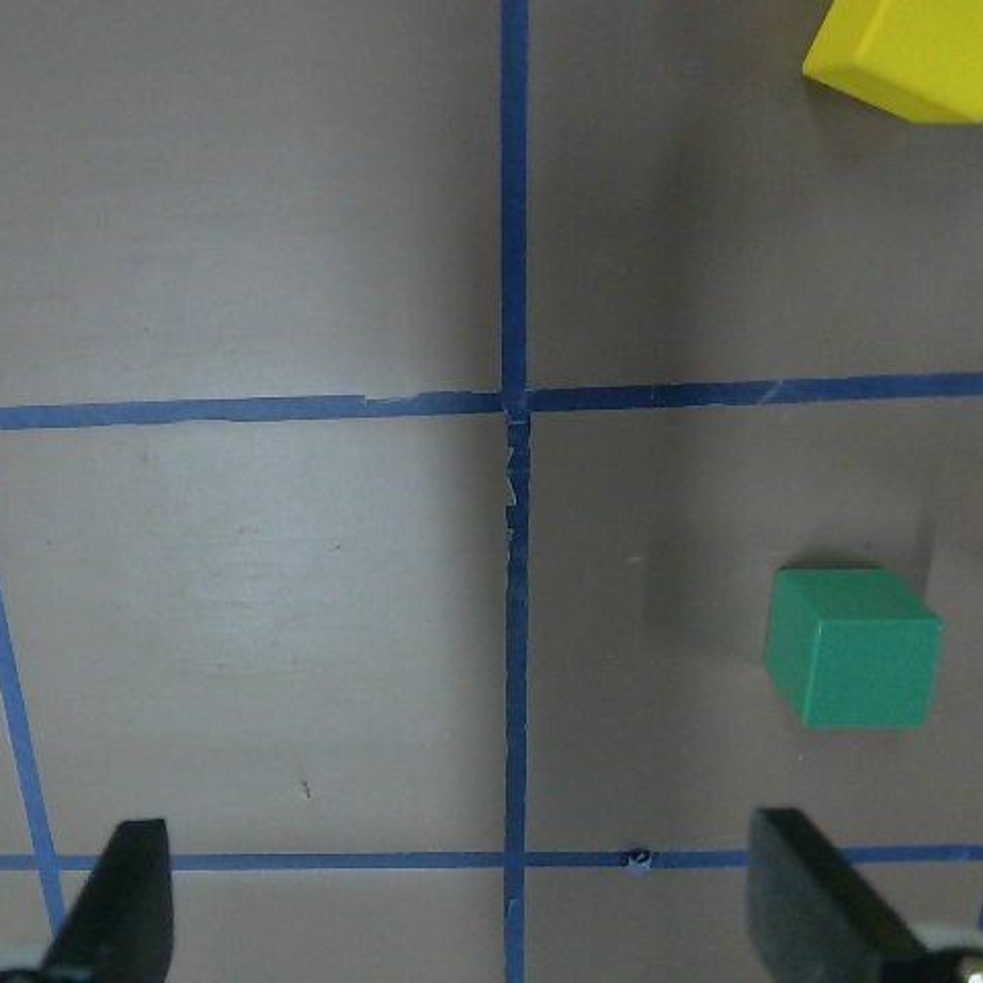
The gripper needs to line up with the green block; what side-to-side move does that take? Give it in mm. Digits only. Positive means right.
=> 173
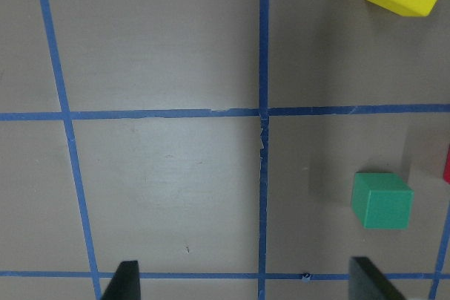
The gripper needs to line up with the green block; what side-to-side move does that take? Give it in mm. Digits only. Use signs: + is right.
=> 172
